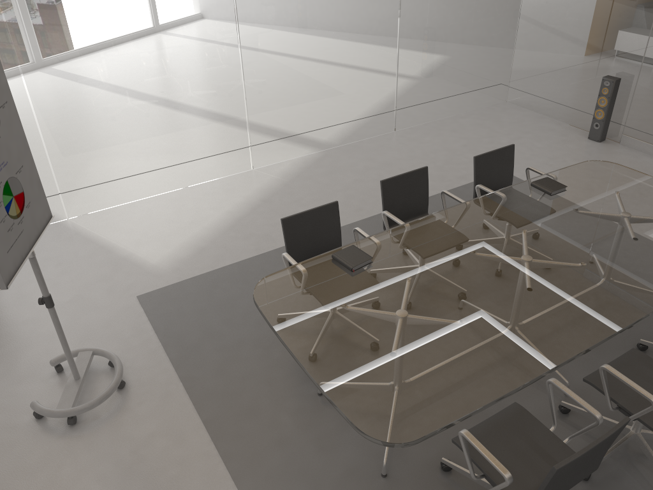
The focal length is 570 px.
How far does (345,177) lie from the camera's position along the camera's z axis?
580 centimetres

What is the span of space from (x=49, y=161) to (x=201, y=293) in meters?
3.30

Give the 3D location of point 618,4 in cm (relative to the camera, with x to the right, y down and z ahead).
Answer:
(304, -251, 589)

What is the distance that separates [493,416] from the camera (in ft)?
8.84

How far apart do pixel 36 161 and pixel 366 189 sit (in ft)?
9.76

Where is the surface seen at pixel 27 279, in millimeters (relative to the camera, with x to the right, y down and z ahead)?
(-2351, 273, 4440)

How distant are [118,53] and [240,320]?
8.47 ft

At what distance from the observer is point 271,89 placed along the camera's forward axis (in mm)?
5701

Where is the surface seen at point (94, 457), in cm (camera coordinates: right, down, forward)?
(-125, 115, 305)

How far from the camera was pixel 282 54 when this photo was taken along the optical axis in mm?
5586

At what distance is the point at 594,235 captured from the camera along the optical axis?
3.43 m

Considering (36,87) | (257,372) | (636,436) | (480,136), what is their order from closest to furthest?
(636,436)
(257,372)
(36,87)
(480,136)

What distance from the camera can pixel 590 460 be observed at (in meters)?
2.23

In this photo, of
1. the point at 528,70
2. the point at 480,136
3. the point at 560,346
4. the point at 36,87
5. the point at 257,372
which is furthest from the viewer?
the point at 528,70

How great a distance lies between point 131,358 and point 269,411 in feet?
3.43

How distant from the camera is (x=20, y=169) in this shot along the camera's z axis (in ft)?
9.28

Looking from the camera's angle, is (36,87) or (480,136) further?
(480,136)

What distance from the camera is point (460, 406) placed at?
2.36 metres

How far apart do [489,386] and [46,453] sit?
7.79ft

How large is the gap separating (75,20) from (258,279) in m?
2.55

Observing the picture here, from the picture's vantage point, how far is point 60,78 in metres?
4.65

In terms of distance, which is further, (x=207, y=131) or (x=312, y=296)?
(x=207, y=131)
